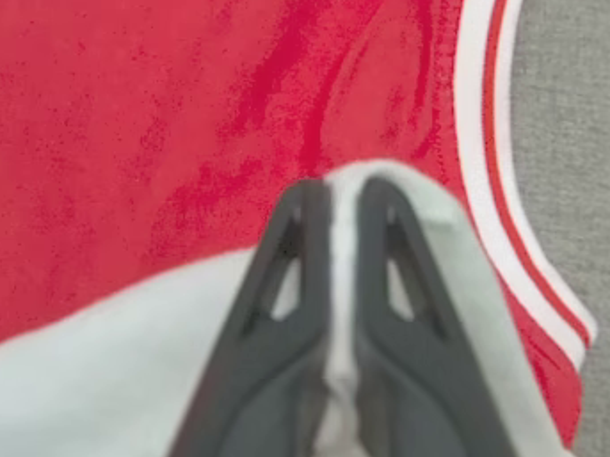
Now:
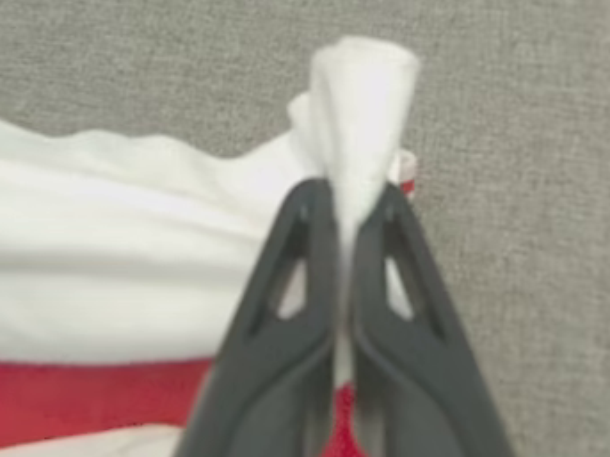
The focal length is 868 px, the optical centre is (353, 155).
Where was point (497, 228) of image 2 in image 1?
out of view
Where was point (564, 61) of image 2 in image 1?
out of view
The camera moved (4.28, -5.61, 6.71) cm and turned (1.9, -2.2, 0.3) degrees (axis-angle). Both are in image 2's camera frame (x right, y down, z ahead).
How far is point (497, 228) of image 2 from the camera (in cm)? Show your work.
Match in image 1: out of view, so can't triangulate
Depth ≈ 19.3 cm
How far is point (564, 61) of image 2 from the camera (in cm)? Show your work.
Match in image 1: out of view, so can't triangulate
Depth ≈ 21.5 cm
